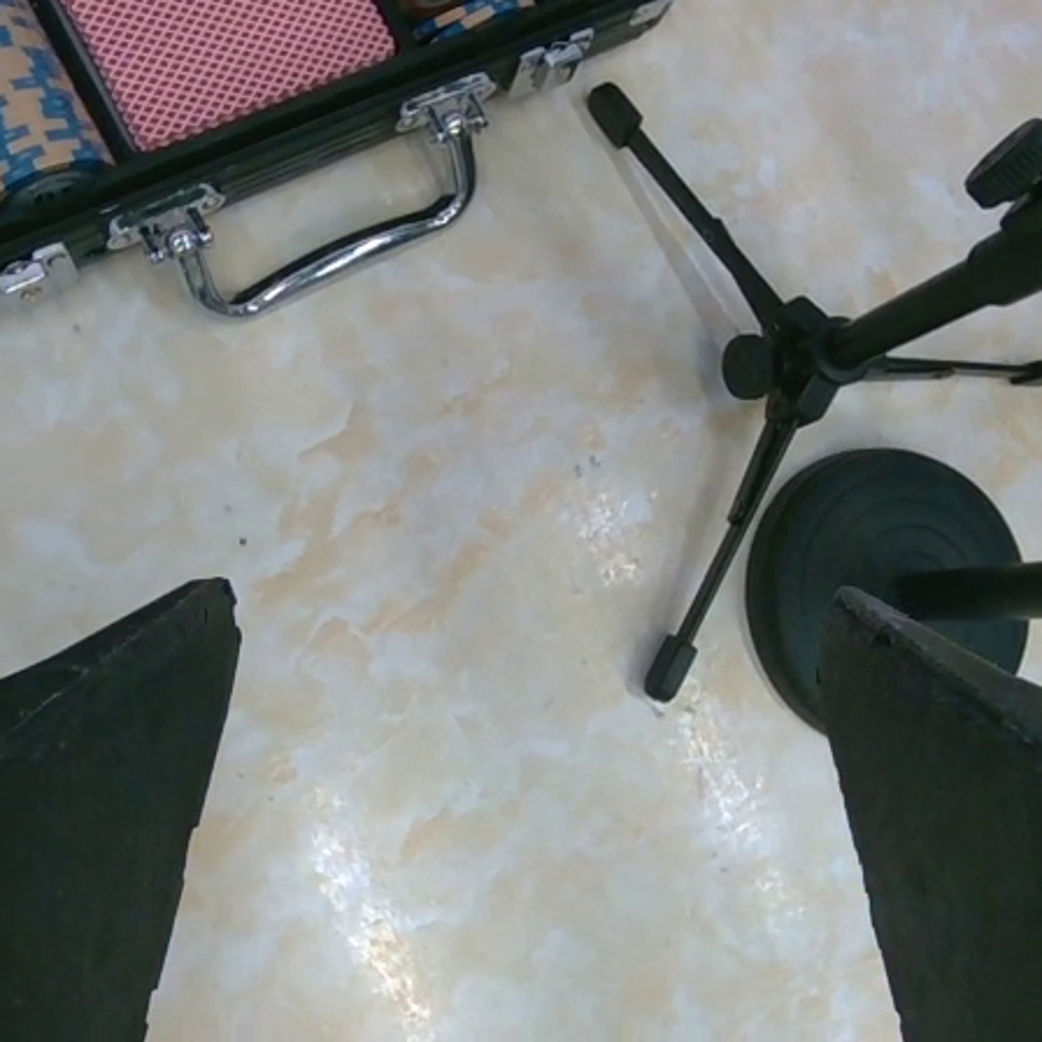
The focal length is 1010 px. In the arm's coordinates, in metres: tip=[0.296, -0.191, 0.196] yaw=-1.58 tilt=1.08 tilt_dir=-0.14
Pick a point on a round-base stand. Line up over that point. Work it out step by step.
Round-base stand: at (880, 566)
Spot straight below the gripper: (380, 652)
Error right in the picture ≈ 0.173 m
Error up in the picture ≈ 0.031 m
Picture right, in the arm's axes = (cos(yaw), sin(yaw)) = (cos(-1.58), sin(-1.58)) = (-0.009, -1.000)
Picture up, in the arm's axes = (-sin(yaw), cos(yaw)) = (1.000, -0.009)
Move = error right × picture right + error up × picture up = 0.173 × (-0.009, -1.000) + 0.031 × (1.000, -0.009) = (0.029, -0.173) m
Goal = tip + move = (0.296, -0.191) + (0.029, -0.173) = (0.325, -0.364) m
Length of the move = √(0.029² + (-0.173)²) = 0.175 m
Lined up before moving (within 0.02 m)? 0.175 ≥ 0.02, so no
